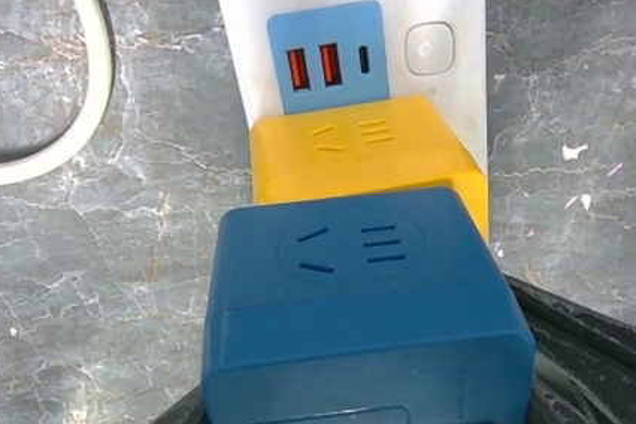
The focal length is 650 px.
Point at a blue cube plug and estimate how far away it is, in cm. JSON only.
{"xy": [371, 347], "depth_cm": 10.9}
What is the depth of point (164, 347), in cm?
28.1
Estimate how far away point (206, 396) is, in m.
0.11
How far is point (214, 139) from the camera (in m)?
0.23
